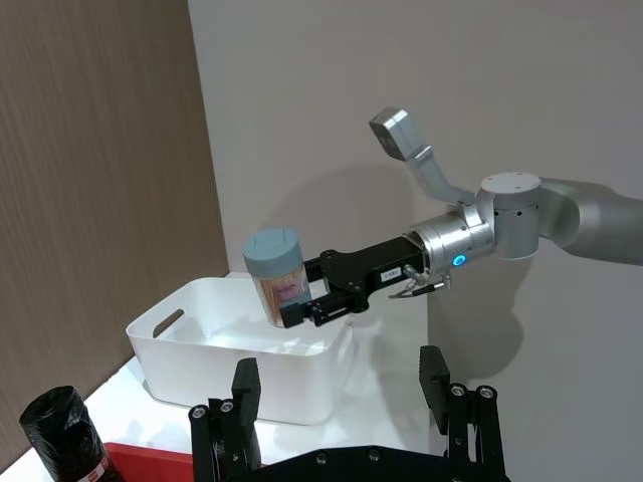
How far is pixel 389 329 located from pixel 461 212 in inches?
14.54

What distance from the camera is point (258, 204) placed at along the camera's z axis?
3.029 feet

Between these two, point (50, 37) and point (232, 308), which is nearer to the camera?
point (50, 37)

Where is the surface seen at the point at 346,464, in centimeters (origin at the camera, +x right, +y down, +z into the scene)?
(0.7, 6.8, 11.8)

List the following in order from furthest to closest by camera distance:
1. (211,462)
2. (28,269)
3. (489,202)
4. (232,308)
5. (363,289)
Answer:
(232,308) → (28,269) → (489,202) → (363,289) → (211,462)

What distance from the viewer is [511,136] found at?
0.75 metres

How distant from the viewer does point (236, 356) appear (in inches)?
18.85

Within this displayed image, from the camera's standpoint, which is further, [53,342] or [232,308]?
[232,308]

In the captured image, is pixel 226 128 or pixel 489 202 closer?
pixel 489 202

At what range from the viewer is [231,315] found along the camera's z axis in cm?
69.8

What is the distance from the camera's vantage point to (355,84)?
0.78m

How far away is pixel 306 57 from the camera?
789mm

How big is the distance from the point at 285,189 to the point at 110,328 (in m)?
0.45

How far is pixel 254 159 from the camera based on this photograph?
891mm

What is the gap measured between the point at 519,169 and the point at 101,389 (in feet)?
2.70

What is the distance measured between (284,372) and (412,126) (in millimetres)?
312

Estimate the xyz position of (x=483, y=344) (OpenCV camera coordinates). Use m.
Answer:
(0.370, 0.252, 0.908)

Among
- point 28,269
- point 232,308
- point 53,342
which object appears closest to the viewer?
point 28,269

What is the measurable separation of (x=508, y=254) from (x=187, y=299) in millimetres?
503

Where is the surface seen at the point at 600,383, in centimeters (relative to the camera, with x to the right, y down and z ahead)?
(61.4, 32.7, 86.9)

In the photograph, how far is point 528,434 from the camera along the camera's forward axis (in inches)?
37.64

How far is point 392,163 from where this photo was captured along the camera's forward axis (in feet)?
2.69

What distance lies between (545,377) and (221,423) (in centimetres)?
96.0
